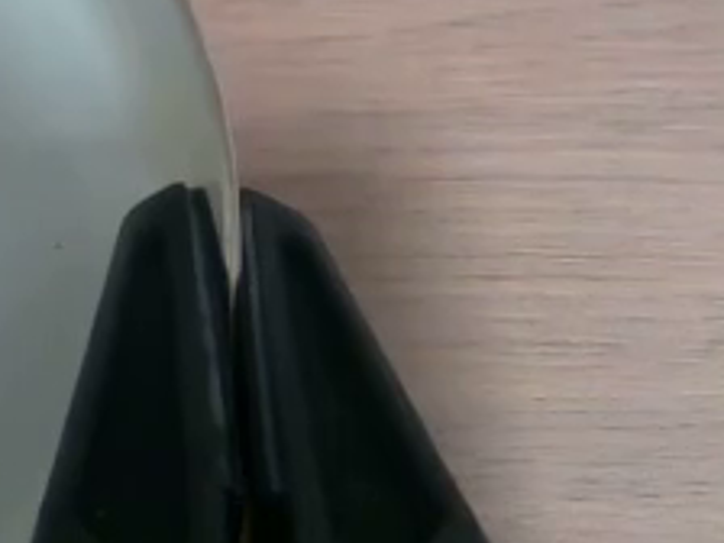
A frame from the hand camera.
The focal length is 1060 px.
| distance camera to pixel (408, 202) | 130 millimeters |
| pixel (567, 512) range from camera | 129 millimeters |
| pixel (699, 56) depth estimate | 139 millimeters |
